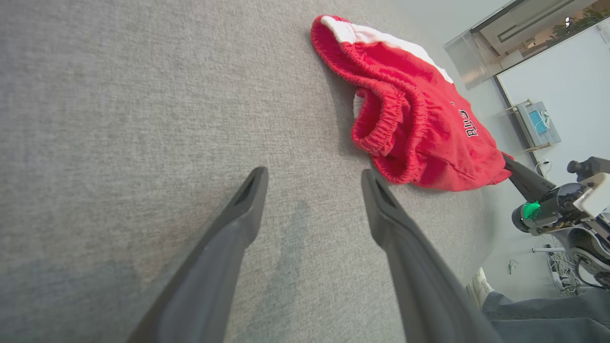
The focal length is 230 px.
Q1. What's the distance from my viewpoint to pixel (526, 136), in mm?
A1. 2847 millimetres

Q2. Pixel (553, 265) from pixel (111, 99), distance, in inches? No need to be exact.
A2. 126 inches

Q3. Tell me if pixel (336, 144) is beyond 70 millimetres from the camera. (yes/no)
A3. yes

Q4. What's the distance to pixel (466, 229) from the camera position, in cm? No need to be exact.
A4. 27 centimetres

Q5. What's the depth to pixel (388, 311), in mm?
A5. 158 millimetres

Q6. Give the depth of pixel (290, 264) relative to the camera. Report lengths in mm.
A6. 115 millimetres

